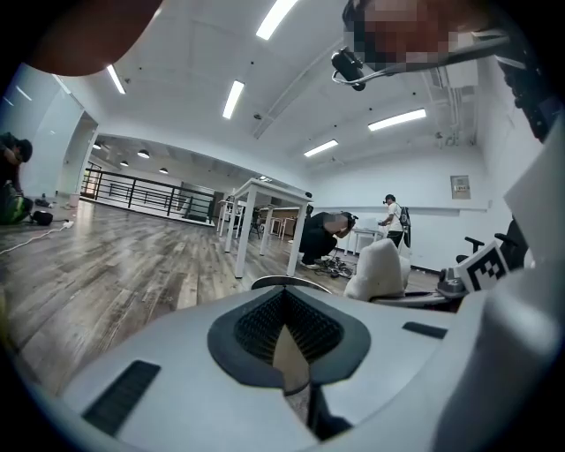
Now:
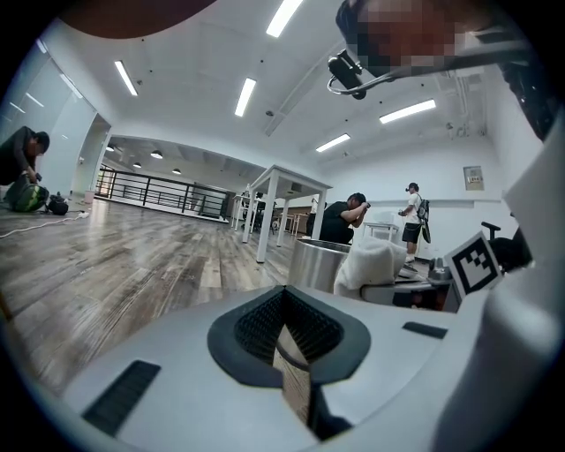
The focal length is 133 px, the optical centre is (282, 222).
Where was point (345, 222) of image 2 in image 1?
[328, 234]
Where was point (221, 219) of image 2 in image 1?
[207, 222]
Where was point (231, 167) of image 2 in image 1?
[219, 168]
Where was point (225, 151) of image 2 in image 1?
[212, 153]
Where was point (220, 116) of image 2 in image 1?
[208, 118]
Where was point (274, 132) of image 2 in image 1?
[263, 135]
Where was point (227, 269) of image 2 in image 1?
[204, 287]
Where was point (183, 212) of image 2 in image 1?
[168, 215]
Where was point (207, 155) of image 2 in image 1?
[195, 157]
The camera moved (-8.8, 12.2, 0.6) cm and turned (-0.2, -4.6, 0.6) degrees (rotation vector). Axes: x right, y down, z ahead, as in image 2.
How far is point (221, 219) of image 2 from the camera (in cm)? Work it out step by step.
Match in image 1: (207, 222)
Lens distortion: too large to triangulate
Depth by eye ≈ 404.5 cm
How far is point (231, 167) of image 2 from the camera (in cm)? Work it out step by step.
Match in image 1: (219, 168)
Lens distortion: too large to triangulate
Depth by eye ≈ 490.6 cm
